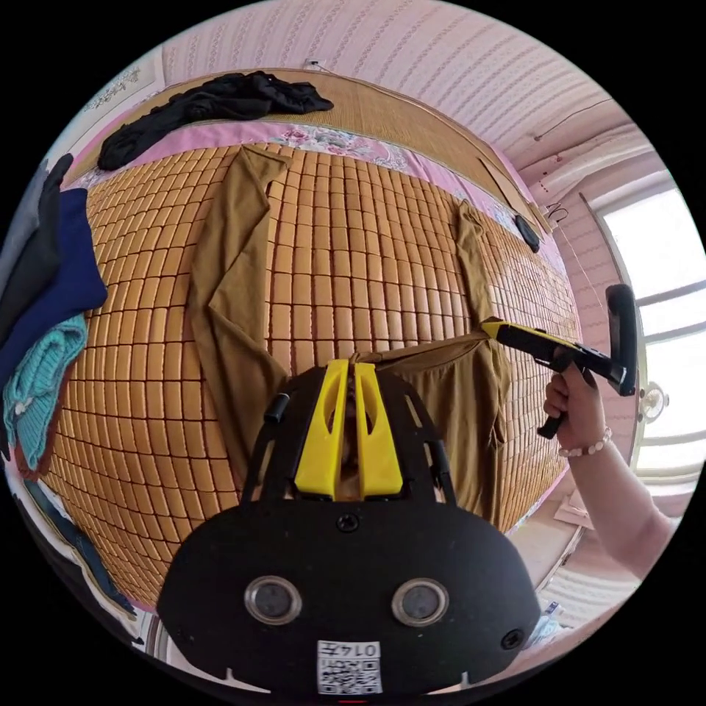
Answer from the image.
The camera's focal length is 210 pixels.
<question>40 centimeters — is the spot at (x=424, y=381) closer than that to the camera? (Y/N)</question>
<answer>Y</answer>
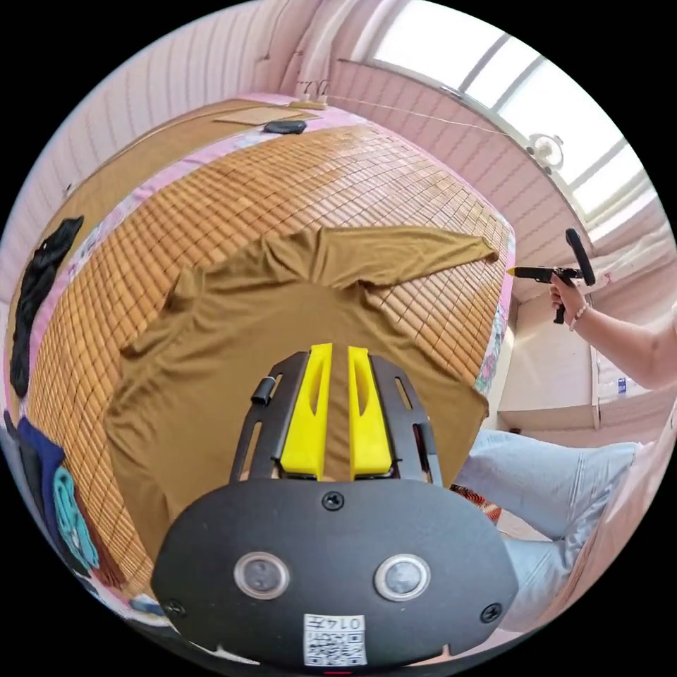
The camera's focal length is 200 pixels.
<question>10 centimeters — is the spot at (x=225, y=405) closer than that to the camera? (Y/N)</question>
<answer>N</answer>
